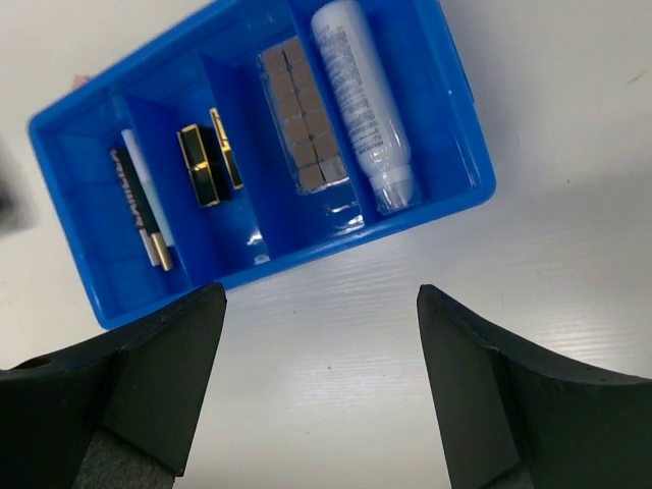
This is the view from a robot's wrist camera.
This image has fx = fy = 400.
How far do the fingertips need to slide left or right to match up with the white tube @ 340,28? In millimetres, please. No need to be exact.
Right: 8 mm
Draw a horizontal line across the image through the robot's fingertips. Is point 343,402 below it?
Yes
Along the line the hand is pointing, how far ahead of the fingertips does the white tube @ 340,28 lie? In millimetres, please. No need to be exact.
227 mm
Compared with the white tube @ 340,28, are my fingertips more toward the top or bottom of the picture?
Bottom
